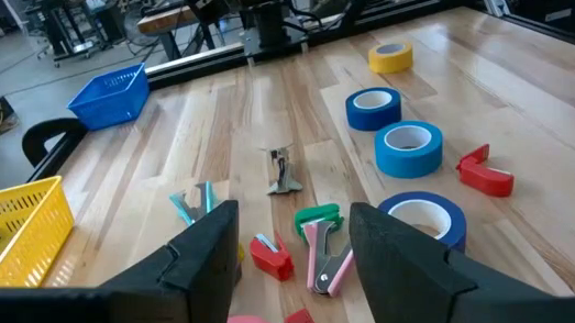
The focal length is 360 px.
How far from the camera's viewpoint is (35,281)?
12.25 inches

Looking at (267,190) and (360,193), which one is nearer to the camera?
(360,193)

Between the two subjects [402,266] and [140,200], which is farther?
[140,200]

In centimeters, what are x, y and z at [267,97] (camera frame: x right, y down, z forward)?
(-3.2, -10.0, 55.5)

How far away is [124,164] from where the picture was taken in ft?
1.58

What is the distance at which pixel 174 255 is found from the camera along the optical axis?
70 millimetres

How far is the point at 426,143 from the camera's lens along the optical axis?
1.112 ft

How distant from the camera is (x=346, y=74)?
561 millimetres

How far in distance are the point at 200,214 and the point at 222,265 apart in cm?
27.0

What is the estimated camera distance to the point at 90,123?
1.891 feet

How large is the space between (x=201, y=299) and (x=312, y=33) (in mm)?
690

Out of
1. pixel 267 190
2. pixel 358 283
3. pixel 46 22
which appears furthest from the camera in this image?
pixel 46 22

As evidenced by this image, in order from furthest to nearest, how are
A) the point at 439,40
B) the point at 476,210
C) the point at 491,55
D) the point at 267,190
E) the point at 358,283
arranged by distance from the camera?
the point at 439,40
the point at 491,55
the point at 267,190
the point at 476,210
the point at 358,283

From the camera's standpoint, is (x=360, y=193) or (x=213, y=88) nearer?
(x=360, y=193)

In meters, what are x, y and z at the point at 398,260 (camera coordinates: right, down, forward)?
(0.023, 0.021, 0.077)

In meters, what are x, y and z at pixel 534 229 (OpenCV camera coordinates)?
(0.175, 0.048, 0.263)

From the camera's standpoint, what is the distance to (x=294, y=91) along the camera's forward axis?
55.2 centimetres

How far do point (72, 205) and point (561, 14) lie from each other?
35.90 inches

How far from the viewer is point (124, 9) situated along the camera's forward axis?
5.01 meters

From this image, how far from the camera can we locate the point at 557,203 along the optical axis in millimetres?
277

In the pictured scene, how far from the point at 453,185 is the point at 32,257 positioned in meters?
0.38

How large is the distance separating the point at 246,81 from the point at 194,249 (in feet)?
1.93

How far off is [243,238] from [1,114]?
4.29 metres
